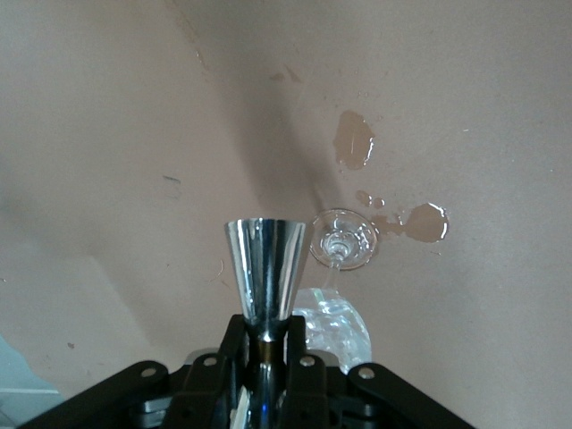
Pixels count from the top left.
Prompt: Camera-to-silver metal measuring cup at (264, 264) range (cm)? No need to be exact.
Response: Depth: 13 cm.

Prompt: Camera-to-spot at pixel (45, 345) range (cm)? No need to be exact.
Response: Depth: 61 cm.

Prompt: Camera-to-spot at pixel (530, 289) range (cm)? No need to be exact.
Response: Depth: 32 cm.

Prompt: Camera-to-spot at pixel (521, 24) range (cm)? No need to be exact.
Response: Depth: 23 cm.

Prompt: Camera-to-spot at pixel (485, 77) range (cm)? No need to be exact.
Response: Depth: 25 cm.

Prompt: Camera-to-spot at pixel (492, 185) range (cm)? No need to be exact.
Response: Depth: 28 cm.

